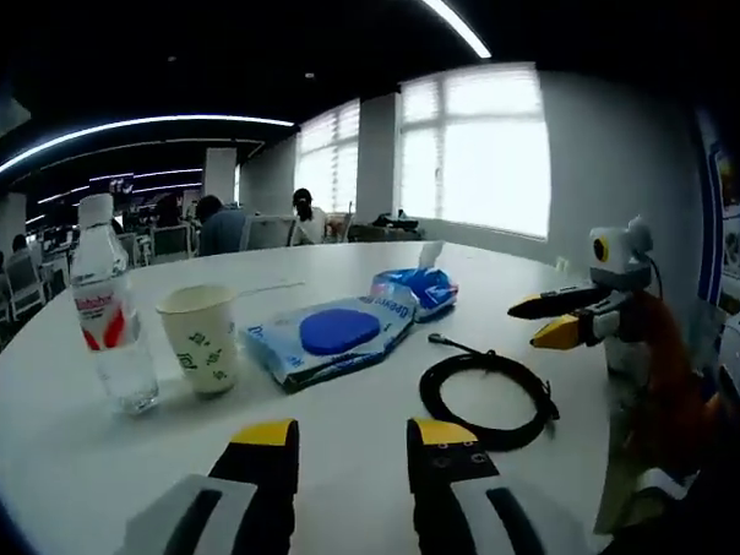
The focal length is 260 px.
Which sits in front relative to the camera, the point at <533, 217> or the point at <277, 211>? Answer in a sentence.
Out of the point at <533, 217> and the point at <277, 211>, closest to the camera is the point at <533, 217>.
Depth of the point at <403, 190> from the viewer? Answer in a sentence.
Seen from the camera, the point at <403, 190> lies at a depth of 9.4 feet.
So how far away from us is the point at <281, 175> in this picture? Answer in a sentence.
The camera's distance to the point at <281, 175> comes out to 16.4 feet.
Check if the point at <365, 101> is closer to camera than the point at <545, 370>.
No.
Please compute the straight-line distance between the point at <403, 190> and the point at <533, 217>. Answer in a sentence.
From the point at <403, 190> to the point at <533, 217> it is 4.9 feet.
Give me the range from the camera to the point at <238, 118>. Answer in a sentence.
The distance from the camera to the point at <238, 118> is 11.1 feet.
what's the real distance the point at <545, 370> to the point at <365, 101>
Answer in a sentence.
Taking depth into account, the point at <545, 370> and the point at <365, 101> are 12.6 feet apart.
